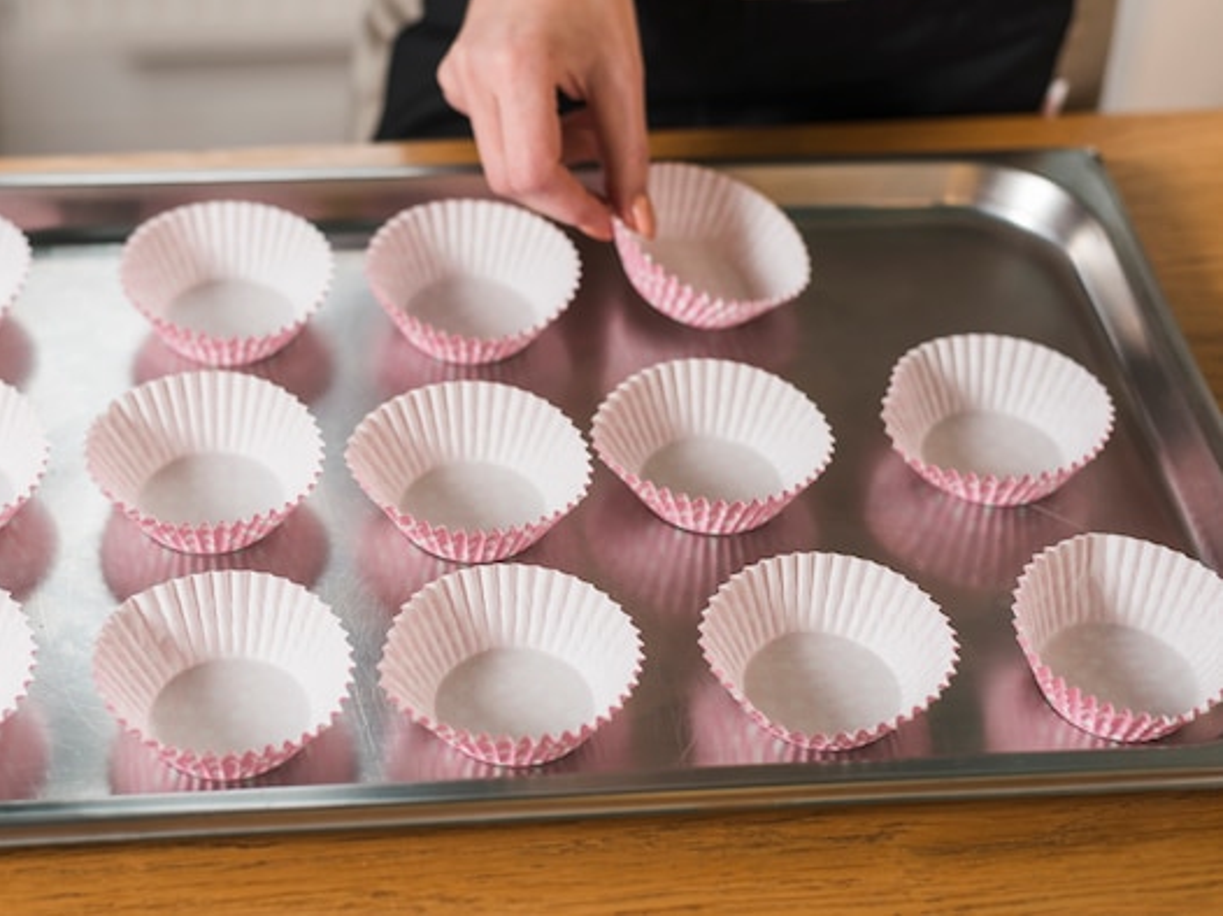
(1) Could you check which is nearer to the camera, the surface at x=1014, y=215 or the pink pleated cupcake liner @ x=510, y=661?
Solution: The pink pleated cupcake liner @ x=510, y=661.
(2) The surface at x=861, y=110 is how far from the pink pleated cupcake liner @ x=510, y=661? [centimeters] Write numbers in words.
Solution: Twenty-nine centimetres.
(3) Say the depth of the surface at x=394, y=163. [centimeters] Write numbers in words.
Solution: Ninety-one centimetres.
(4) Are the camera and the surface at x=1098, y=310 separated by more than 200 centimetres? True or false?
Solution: False.
